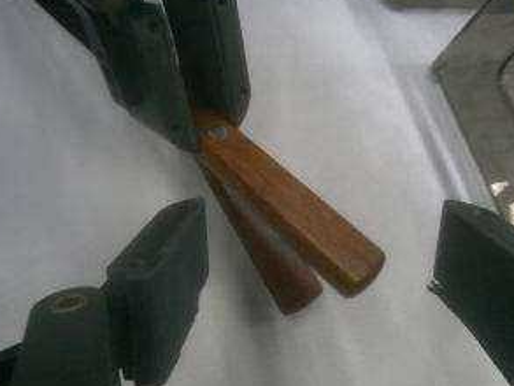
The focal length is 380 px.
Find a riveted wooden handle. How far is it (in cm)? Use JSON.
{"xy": [325, 239], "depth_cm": 10.2}
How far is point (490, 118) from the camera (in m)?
0.179
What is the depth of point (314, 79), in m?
0.184
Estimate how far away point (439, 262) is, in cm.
9.4
